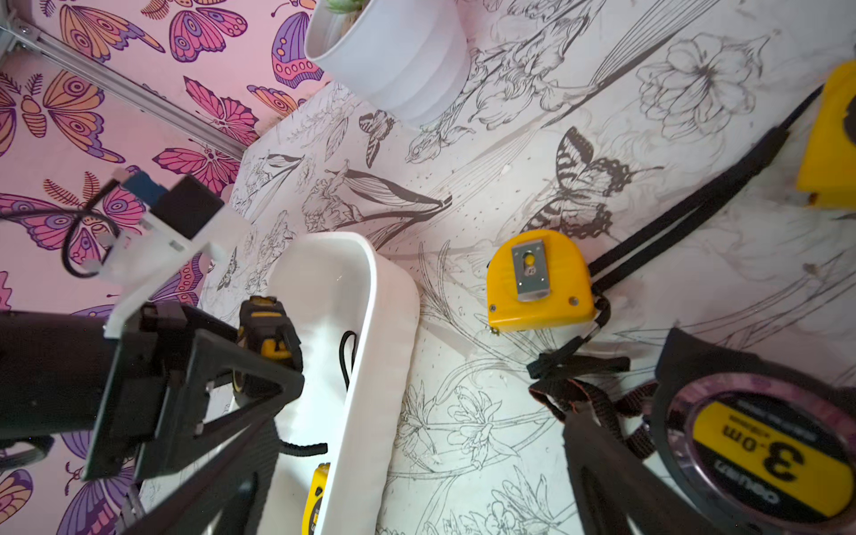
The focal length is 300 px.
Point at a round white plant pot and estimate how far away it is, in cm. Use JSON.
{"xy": [399, 58], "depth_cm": 23.8}
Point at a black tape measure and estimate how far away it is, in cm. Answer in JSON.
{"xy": [753, 430], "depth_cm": 10.0}
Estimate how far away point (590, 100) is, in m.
0.21
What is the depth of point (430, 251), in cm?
26.5
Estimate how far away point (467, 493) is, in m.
0.19
